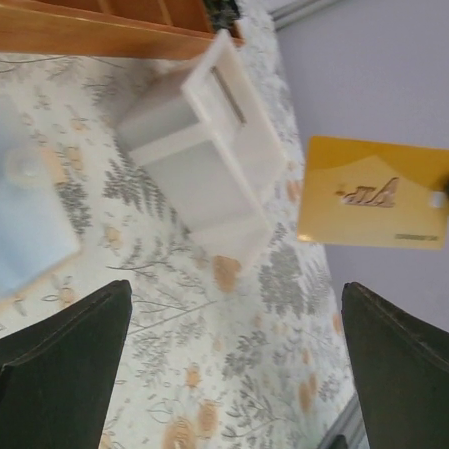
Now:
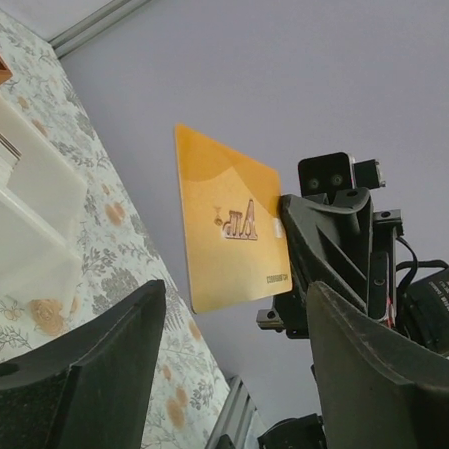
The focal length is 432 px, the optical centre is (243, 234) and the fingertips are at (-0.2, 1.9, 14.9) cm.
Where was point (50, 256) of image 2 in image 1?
[246, 220]
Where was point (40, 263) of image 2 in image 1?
[235, 224]
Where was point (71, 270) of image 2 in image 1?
[260, 237]
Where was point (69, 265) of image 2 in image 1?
[260, 232]
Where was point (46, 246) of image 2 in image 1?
[246, 210]
